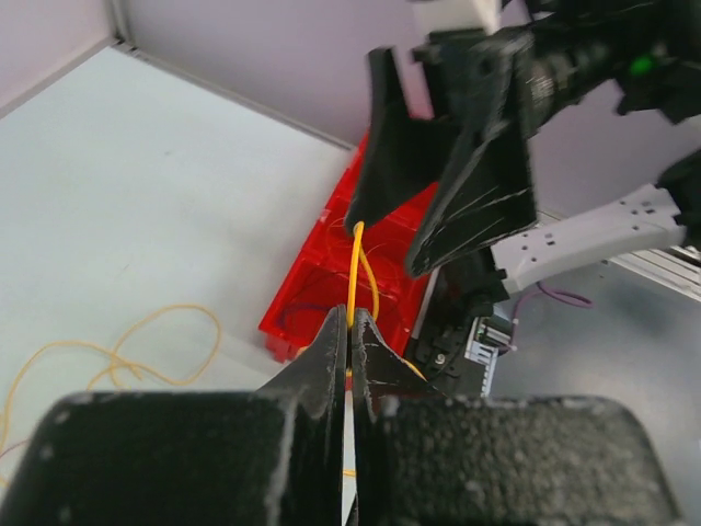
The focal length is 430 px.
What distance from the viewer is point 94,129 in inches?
26.85

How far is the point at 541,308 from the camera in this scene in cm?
70.1

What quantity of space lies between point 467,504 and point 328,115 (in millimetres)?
864

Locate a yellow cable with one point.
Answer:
(353, 287)

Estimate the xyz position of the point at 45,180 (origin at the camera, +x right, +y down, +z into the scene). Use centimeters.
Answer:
(-44.8, -12.5, 61.4)

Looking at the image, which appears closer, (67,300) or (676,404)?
(67,300)

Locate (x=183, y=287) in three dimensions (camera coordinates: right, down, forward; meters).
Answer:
(-0.232, 0.029, 0.579)

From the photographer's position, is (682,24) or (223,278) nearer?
(682,24)

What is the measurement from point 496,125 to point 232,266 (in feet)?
1.550

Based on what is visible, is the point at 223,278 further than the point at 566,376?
No

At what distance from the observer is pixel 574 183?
771 millimetres

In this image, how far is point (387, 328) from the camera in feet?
1.884

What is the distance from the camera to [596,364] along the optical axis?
2.197ft

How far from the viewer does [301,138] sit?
0.782 metres

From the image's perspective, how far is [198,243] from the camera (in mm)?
619

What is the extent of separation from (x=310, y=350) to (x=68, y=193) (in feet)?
2.158

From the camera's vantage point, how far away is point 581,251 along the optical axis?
0.486m

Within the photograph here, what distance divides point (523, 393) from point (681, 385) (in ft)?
0.984
